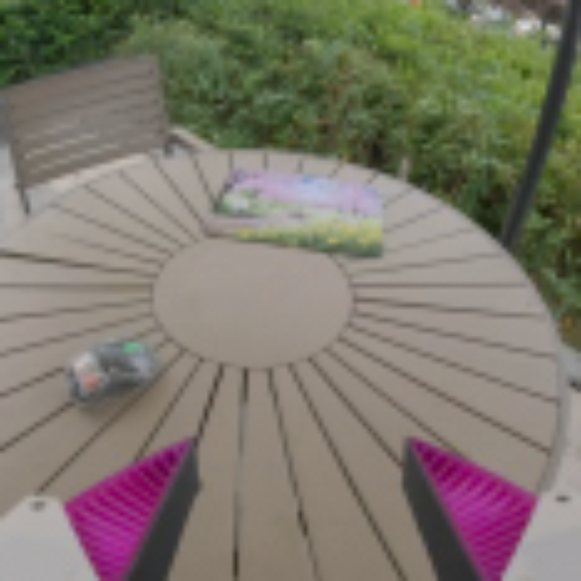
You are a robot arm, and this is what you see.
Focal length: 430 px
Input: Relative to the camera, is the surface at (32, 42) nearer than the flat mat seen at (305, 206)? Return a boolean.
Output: false
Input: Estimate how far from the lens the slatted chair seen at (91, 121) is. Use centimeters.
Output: That's 109 centimeters.
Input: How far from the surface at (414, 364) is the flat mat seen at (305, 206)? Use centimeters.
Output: Around 34 centimeters.
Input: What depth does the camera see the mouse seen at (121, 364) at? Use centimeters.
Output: 41 centimeters, roughly.
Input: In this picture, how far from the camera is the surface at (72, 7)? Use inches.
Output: 104 inches or so.
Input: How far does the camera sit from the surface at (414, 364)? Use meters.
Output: The camera is 0.47 meters from the surface at (414, 364).
